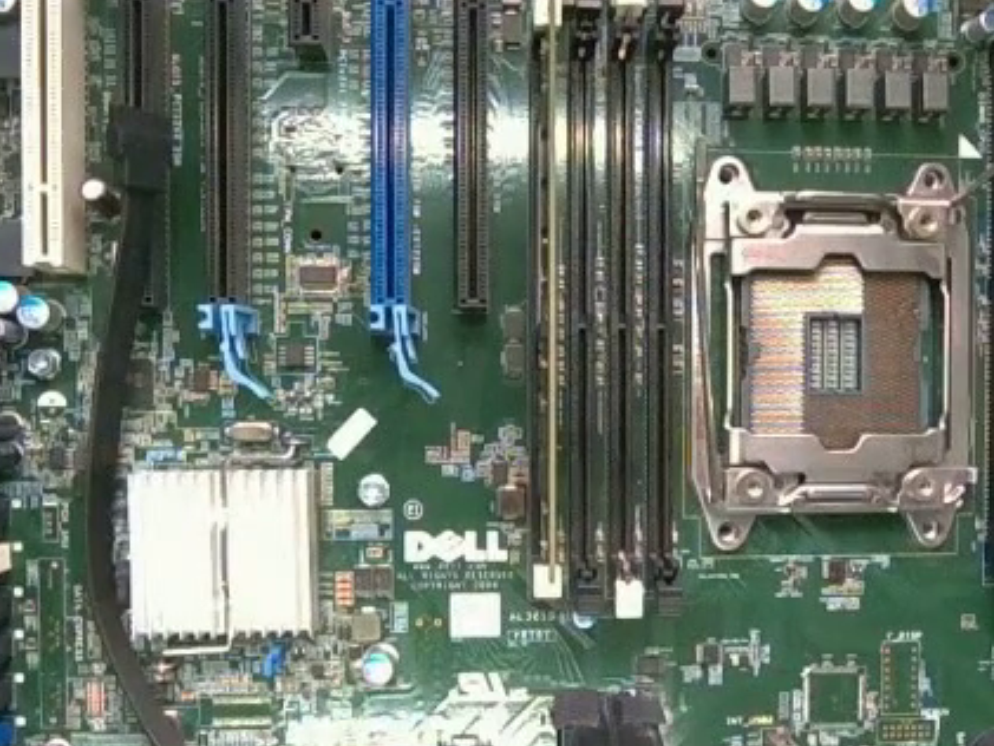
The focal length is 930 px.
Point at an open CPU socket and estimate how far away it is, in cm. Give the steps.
Position in the image: (836, 343)
Edges: (829, 193), (833, 512)
Apparent span = sqrt((833 - 829)^2 + (512 - 193)^2) = 319 px
Real span ≈ 8.4 cm
Distance from the camera = focal length * real span / apparent span = 930 * 8.4 / 319 = 24.5 cm
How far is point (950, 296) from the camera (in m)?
0.251
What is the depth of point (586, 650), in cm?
24.7
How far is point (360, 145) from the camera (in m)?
0.241
